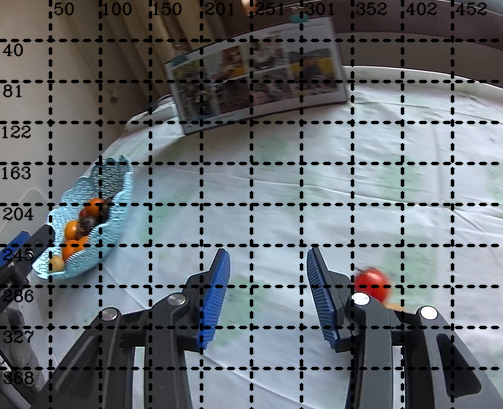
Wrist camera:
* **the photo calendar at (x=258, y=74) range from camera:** 0.325 m
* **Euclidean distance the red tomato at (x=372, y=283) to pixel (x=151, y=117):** 0.588 m
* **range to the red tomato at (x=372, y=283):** 0.123 m
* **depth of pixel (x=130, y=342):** 0.067 m
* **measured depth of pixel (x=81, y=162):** 0.720 m
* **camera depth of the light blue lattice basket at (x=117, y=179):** 0.330 m
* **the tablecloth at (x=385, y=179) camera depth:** 0.196 m
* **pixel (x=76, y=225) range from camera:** 0.282 m
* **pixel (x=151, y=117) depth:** 0.531 m
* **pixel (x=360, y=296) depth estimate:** 0.073 m
